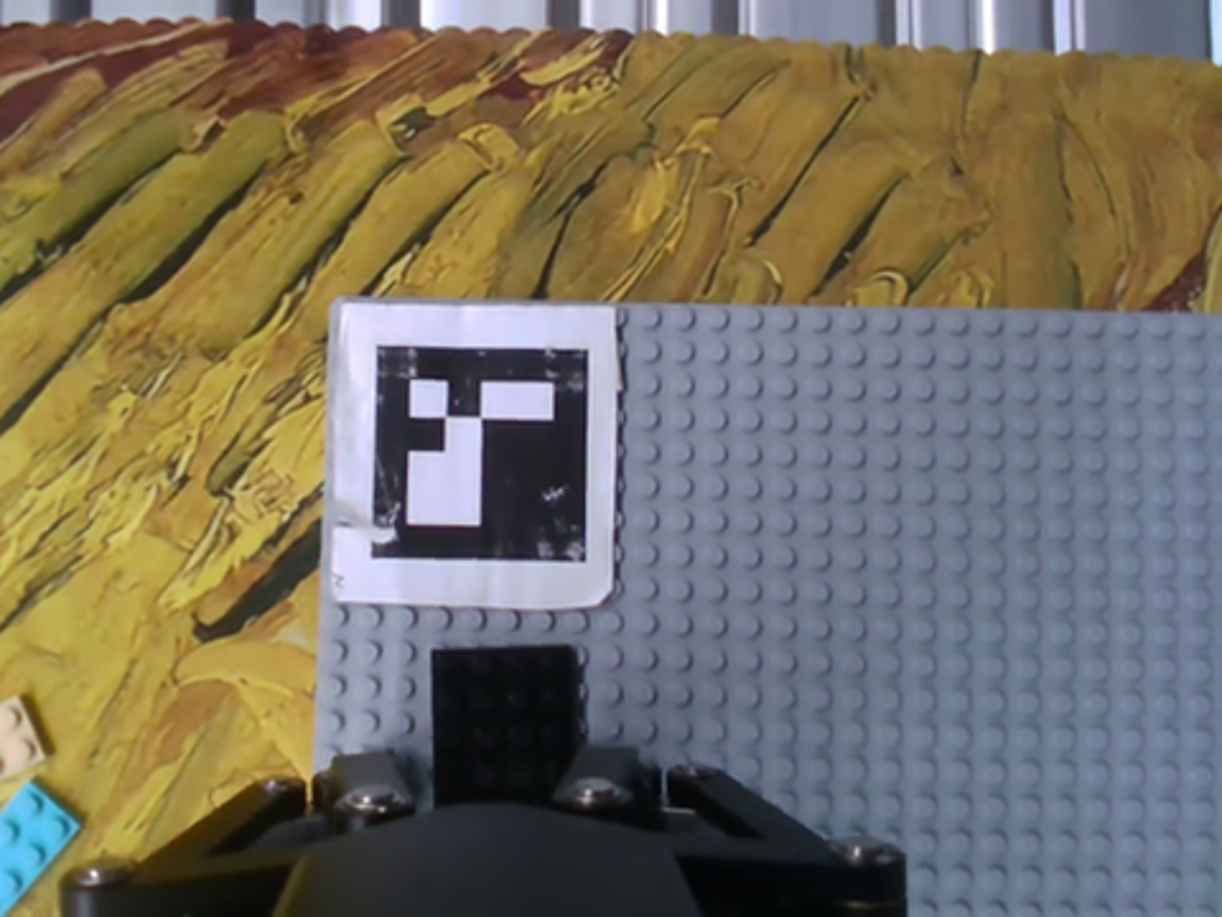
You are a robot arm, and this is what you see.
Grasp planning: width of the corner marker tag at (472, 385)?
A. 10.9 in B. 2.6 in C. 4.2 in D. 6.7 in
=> B. 2.6 in
